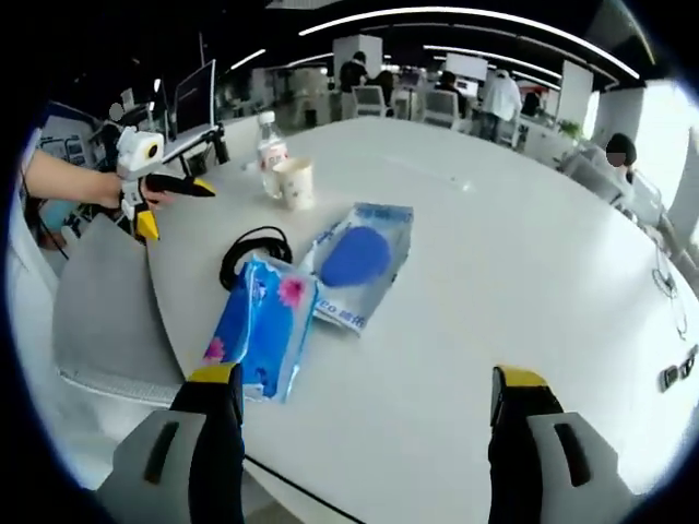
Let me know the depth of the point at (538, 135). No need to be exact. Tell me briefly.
About 1.86 m.
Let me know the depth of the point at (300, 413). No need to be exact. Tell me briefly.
About 0.18 m.
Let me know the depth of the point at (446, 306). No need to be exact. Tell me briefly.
About 0.26 m.
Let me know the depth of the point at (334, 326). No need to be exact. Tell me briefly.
About 0.24 m.
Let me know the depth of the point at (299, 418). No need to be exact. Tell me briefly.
About 0.17 m.
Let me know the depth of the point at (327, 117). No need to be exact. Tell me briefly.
About 3.85 m.
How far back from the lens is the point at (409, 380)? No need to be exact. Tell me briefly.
Around 0.20 m.
